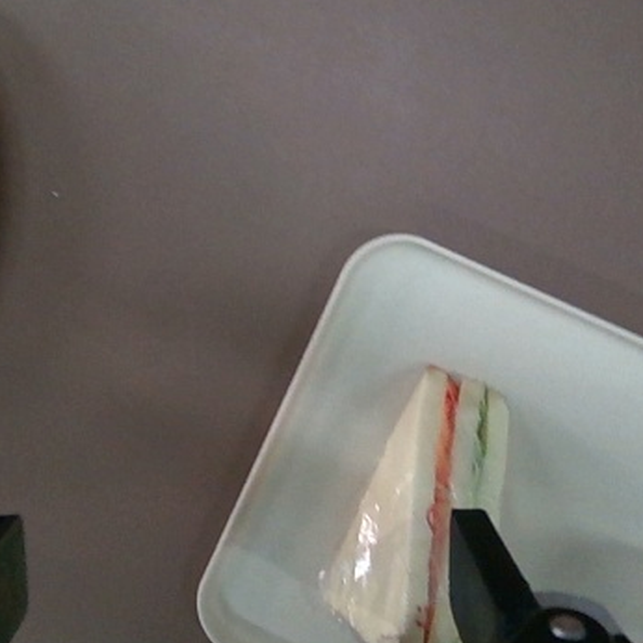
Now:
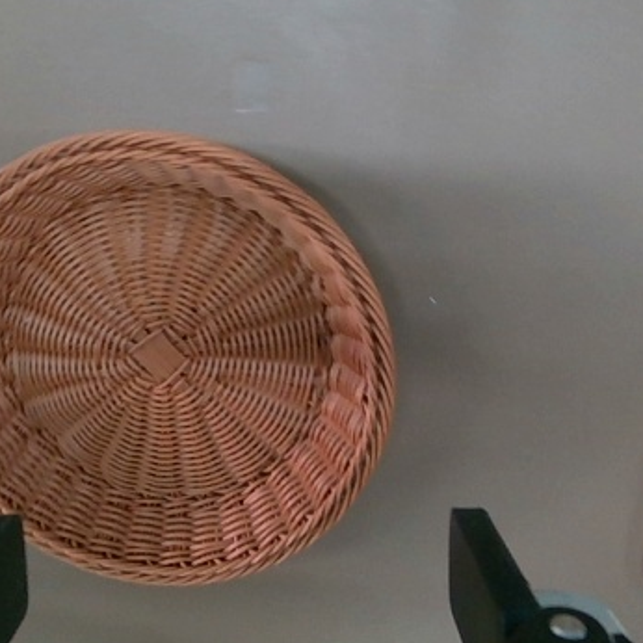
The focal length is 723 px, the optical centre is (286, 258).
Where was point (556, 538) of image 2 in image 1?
[114, 519]
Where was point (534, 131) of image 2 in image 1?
[202, 43]
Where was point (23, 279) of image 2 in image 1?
out of view
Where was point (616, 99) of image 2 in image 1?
[292, 35]
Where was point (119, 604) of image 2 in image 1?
out of view
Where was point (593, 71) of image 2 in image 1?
out of view
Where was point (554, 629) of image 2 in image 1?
on the gripper
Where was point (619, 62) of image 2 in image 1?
out of view
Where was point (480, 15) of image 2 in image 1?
out of view
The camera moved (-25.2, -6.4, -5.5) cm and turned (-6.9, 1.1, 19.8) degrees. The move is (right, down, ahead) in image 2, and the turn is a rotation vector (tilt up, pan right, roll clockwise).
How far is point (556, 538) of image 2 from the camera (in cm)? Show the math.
In image 1: (114, 519)
Lens distortion: small
With the camera's turn undone = (114, 519) rotated by (6.9, -1.1, -19.8) degrees = (187, 469)
Shift in x = 187 - 556 = -369 px
Pixels from centre = 187 - 286 = -99 px
Depth = (focal length * move right - pixels from centre * move ahead) / shift = (723 * (-25.2) - (-99) * (-5.5)) / (-369) = (-18219.6 - 544.5) / (-369) = -18764.1 / (-369) = 50.9 cm
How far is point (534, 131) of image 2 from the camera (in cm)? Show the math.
In image 1: (202, 43)
Lens distortion: small
With the camera's turn undone = (202, 43) rotated by (6.9, -1.1, -19.8) degrees = (98, -9)
Shift in x = 98 - 534 = -436 px
Pixels from centre = 98 - 286 = -188 px
Depth = (focal length * move right - pixels from centre * move ahead) / shift = (723 * (-25.2) - (-188) * (-5.5)) / (-436) = (-18219.6 - 1034) / (-436) = -19253.6 / (-436) = 44.2 cm
